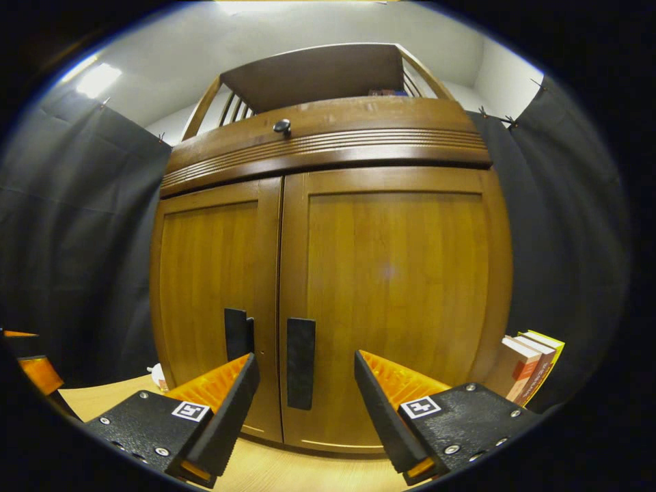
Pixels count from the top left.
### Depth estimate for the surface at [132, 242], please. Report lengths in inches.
~31.2 in

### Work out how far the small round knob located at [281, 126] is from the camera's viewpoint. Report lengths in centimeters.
~27.6 cm

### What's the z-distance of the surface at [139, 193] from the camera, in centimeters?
~82.7 cm

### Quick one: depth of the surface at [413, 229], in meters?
~0.239 m

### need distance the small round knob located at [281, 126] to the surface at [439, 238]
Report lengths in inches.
~10.9 in

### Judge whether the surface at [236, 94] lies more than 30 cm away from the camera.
yes

